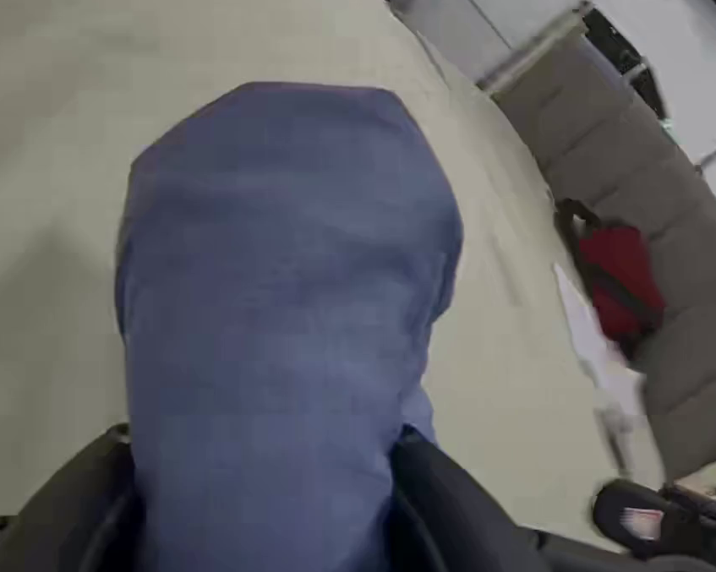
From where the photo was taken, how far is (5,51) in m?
0.166

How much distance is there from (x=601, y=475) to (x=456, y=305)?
0.346 metres

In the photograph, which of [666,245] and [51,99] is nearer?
[51,99]

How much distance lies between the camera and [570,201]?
3.409 ft

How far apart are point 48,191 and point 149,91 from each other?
0.342 ft

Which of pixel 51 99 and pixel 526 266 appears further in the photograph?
pixel 526 266

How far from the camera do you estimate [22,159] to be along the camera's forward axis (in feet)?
0.524

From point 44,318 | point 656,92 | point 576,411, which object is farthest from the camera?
point 656,92

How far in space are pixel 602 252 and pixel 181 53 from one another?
0.917 meters

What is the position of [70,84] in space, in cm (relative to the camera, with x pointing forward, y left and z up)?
(19.3, 14.1, 9.7)

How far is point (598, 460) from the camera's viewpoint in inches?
22.03

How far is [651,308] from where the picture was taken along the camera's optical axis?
85.0 cm

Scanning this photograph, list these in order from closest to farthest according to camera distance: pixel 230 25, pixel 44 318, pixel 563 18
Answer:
1. pixel 44 318
2. pixel 230 25
3. pixel 563 18

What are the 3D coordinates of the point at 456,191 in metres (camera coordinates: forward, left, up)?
(0.587, -0.124, 0.114)

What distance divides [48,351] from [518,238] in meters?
0.688

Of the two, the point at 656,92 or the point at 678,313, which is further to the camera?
the point at 656,92

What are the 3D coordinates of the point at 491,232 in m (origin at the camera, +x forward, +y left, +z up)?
(0.622, -0.177, 0.065)

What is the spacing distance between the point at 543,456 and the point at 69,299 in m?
0.424

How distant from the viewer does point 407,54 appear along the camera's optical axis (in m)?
0.814

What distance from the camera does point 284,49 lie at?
407 millimetres

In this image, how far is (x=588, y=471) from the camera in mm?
518

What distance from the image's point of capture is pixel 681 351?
866mm
